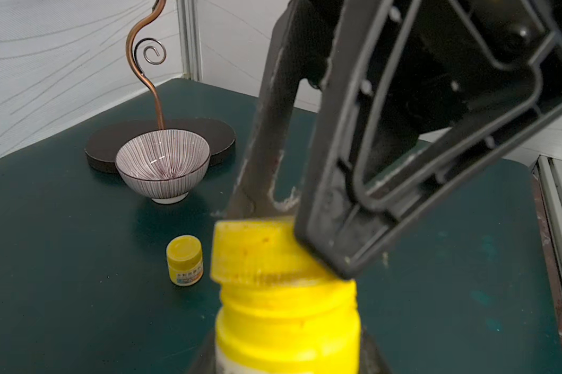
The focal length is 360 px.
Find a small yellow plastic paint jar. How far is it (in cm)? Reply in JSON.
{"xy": [286, 324], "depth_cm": 6.8}
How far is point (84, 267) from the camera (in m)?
0.364
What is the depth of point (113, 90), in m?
0.670
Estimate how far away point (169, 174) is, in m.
0.476
